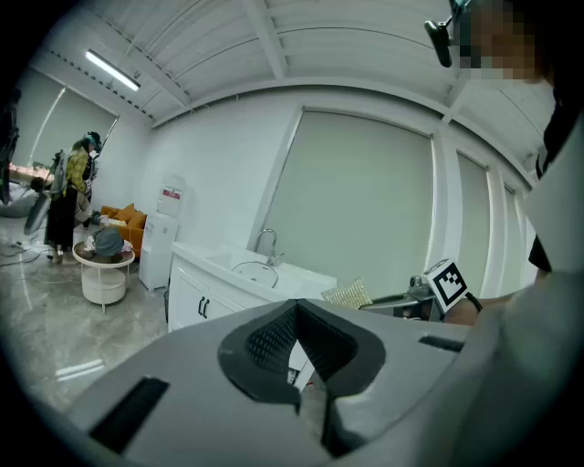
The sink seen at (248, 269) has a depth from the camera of 38.3 inches.
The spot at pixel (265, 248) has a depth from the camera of 49.3 inches.
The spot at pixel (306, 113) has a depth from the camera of 54.8 inches.
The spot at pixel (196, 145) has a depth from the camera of 60.1 inches.
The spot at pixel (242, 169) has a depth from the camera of 49.2 inches.
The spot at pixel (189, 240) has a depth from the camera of 51.7 inches.
